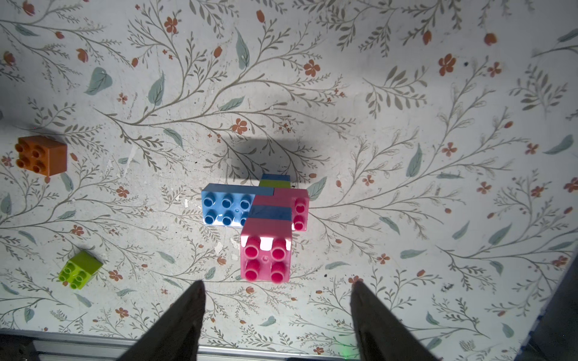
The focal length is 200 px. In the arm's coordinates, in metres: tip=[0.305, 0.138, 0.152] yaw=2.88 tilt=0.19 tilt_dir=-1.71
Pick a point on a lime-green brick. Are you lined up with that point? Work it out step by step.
Lime-green brick: pixel (79, 270)
Going straight down, the gripper lands at: (283, 255)
Gap right in the image ~ -0.258 m
Gap up in the image ~ -0.103 m
Image right, in the arm's axes = (cos(yaw), sin(yaw)) = (cos(2.88), sin(2.88)) = (-0.966, 0.259)
Image up, in the arm's axes = (-sin(yaw), cos(yaw)) = (-0.259, -0.966)
Move = gap right * image right + gap up * image up = -0.258 * (-0.966, 0.259) + (-0.103) * (-0.259, -0.966) = (0.276, 0.033) m
Goal = tip + move = (0.305, 0.138) + (0.276, 0.033) = (0.581, 0.171) m
Length of the move = sqrt(0.276**2 + 0.033**2) = 0.278 m
Lined up (within 0.02 m)? 0.278 >= 0.02, so no
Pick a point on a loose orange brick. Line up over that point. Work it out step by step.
Loose orange brick: pixel (42, 155)
Going straight down, the gripper lands at: (283, 255)
Gap right in the image ~ -0.255 m
Gap up in the image ~ 0.035 m
Image right, in the arm's axes = (cos(yaw), sin(yaw)) = (cos(2.88), sin(2.88)) = (-0.966, 0.259)
Image up, in the arm's axes = (-sin(yaw), cos(yaw)) = (-0.259, -0.966)
Move = gap right * image right + gap up * image up = -0.255 * (-0.966, 0.259) + 0.035 * (-0.259, -0.966) = (0.237, -0.100) m
Goal = tip + move = (0.305, 0.138) + (0.237, -0.100) = (0.542, 0.038) m
Length of the move = sqrt(0.237**2 + (-0.100)**2) = 0.257 m
Already lined up (within 0.02 m)? 0.257 >= 0.02, so no
